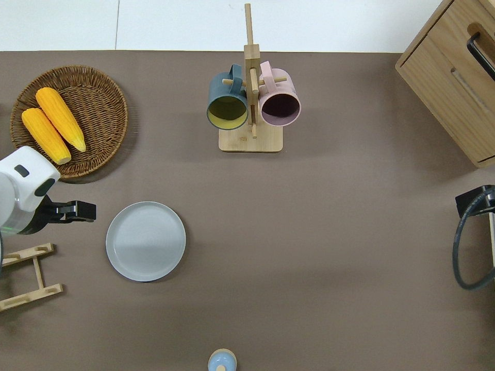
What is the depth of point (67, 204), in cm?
62.4
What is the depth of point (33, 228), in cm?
54.5
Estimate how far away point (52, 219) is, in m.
0.600
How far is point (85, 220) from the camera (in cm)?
64.3
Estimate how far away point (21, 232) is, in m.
0.541
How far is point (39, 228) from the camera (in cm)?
55.9
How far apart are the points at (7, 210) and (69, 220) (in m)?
0.158
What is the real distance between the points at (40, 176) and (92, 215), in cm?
14.9
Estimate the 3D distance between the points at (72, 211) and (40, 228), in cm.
5.0
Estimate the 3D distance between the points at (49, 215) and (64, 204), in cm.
5.7
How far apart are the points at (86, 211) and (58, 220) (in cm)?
4.7
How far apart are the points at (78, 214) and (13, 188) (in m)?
0.126
